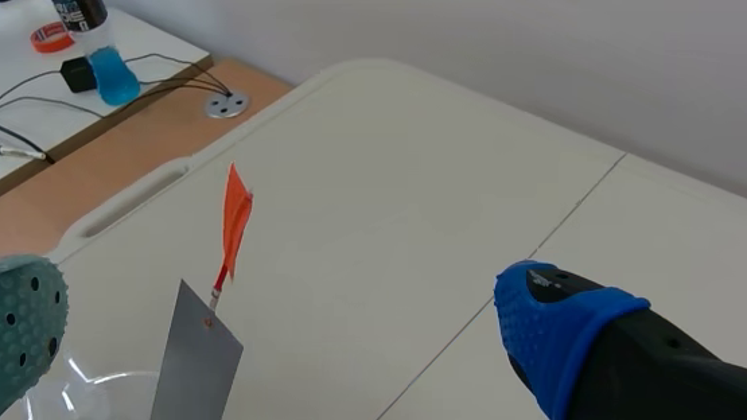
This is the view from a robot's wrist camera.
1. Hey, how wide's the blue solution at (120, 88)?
Best guess: 6.0 centimetres.
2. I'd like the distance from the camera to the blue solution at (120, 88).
That's 91.1 centimetres.
